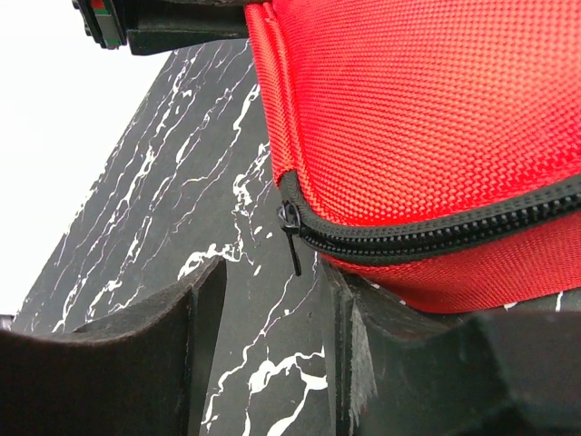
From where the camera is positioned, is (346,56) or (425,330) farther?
(346,56)

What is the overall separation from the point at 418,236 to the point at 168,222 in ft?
0.846

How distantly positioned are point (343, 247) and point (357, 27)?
8.0 cm

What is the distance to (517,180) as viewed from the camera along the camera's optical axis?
8.2 centimetres

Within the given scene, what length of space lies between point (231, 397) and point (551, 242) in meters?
0.179

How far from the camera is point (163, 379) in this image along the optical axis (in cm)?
7.2

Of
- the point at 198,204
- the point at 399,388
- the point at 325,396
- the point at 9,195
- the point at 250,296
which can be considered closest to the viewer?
the point at 399,388

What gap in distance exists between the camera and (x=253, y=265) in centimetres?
23.3

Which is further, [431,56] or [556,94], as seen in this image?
[431,56]

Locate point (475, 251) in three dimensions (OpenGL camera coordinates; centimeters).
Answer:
(5.3, -0.9, -10.3)

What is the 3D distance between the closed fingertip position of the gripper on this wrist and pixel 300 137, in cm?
5.2

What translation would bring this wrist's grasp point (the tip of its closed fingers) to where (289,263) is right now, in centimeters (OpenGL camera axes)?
(0.7, -0.9, -6.8)

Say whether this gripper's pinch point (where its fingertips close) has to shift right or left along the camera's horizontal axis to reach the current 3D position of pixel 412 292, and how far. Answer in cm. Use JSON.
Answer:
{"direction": "right", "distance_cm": 5.1}

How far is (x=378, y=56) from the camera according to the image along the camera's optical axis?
0.116 meters

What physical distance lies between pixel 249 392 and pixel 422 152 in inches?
6.54

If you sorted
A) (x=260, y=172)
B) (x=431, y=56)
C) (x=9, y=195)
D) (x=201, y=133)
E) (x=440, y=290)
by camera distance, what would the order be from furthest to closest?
1. (x=9, y=195)
2. (x=201, y=133)
3. (x=260, y=172)
4. (x=440, y=290)
5. (x=431, y=56)

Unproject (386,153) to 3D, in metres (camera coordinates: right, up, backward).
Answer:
(0.028, 0.020, -0.104)

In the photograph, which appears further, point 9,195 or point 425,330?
point 9,195

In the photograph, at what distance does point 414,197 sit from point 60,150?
18.20 inches

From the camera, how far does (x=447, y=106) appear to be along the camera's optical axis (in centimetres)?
9.5

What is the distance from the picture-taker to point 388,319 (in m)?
0.079

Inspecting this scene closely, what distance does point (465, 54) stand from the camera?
9.6 cm

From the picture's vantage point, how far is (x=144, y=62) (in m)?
0.450

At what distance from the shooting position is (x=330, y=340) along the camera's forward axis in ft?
0.389

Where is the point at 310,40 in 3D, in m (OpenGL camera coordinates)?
(0.008, 0.073, -0.143)

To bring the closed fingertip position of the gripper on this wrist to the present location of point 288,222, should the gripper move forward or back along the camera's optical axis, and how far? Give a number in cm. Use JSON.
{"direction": "back", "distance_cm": 2.8}

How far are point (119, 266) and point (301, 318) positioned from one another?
0.211 metres
